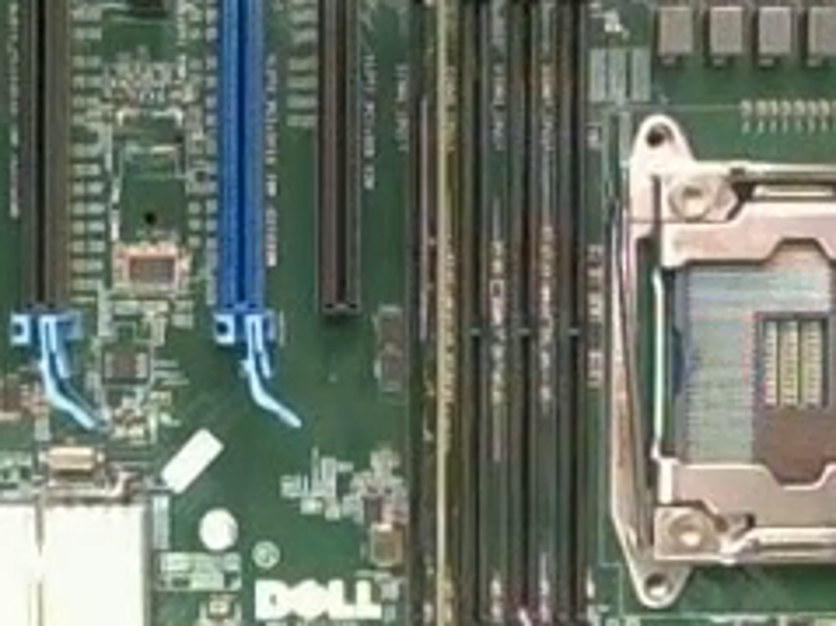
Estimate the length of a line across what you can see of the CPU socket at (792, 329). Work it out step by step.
Actual size ~ 8.3 cm
Opposite edges: (792, 166), (792, 564)
Size in the image = 564 - 166 = 398 px
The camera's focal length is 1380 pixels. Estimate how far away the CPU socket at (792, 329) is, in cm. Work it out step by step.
Depth = focal length * actual size / size in the image = 1380 * 8.3 / 398 = 28.8 cm
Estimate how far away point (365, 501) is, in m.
0.29
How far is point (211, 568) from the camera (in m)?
0.29
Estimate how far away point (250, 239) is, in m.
0.28
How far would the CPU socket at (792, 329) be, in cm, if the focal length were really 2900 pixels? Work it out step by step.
Depth = focal length * actual size / size in the image = 2900 * 8.3 / 398 = 60.5 cm
